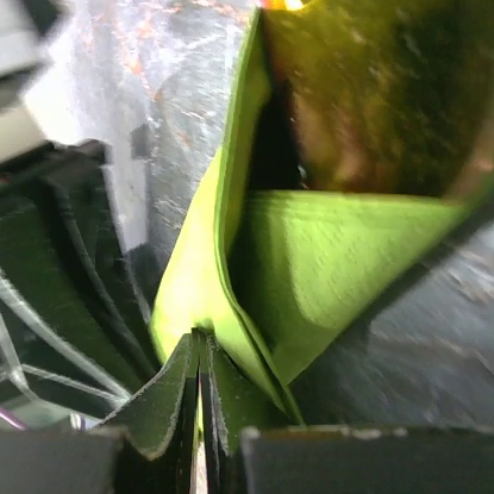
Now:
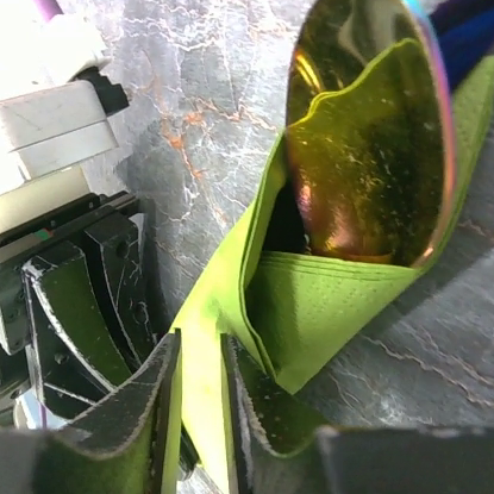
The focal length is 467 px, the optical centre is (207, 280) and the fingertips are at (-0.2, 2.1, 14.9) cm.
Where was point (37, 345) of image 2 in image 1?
[3, 319]
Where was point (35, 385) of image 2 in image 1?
[13, 365]
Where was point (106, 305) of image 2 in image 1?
[75, 264]
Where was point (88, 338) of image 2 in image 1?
[55, 305]
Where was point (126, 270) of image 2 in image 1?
[97, 221]
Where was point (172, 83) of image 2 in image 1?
out of view
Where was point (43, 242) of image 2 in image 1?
out of view
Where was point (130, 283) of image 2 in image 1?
[105, 236]
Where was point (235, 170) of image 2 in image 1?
[191, 78]
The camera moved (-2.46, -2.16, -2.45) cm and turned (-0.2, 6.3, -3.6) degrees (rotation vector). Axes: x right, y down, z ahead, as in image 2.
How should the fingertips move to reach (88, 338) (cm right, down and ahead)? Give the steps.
In image 1: (55, 305)
Lens distortion: small
With the camera's turn undone = (55, 305) rotated by (0.2, -6.3, 3.6) degrees = (-5, 293)
Parallax in x = -5 - 88 = -93 px
Pixels from centre = -5 - 207 = -212 px
Depth = (focal length · move right - pixels from centre · move ahead) / parallax = (467 · (-2.46) - (-212) · (-2.45)) / (-93) = (-1148.82 - 519.4) / (-93) = -1668.22 / (-93) = 17.9 cm
Right of the camera = (x - centre x) · depth / focal length = (88 - 207) · 17.9 / 467 = -4.6 cm
Down from the camera = (y - centre y) · depth / focal length = (338 - 280) · 17.9 / 467 = 2.2 cm
Offset = (right, down, depth) - fingertips = (-4.6, 2.2, 17.9) - (-0.2, 2.1, 14.9) = (-4.4, 0.1, 3.0) cm
Would closing now pinch that exact spot? no
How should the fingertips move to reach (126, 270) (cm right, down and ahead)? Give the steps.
In image 1: (97, 221)
Lens distortion: small
With the camera's turn undone = (97, 221) rotated by (0.2, -6.3, 3.6) degrees = (45, 209)
Parallax in x = 45 - 126 = -81 px
Pixels from centre = 45 - 207 = -162 px
Depth = (focal length · move right - pixels from centre · move ahead) / parallax = (467 · (-2.46) - (-162) · (-2.45)) / (-81) = (-1148.82 - 396.9) / (-81) = -1545.72 / (-81) = 19.1 cm
Right of the camera = (x - centre x) · depth / focal length = (126 - 207) · 19.1 / 467 = -3.3 cm
Down from the camera = (y - centre y) · depth / focal length = (270 - 280) · 19.1 / 467 = -0.4 cm
Offset = (right, down, depth) - fingertips = (-3.3, -0.4, 19.1) - (-0.2, 2.1, 14.9) = (-3.1, -2.5, 4.2) cm
Would closing now pinch that exact spot? no
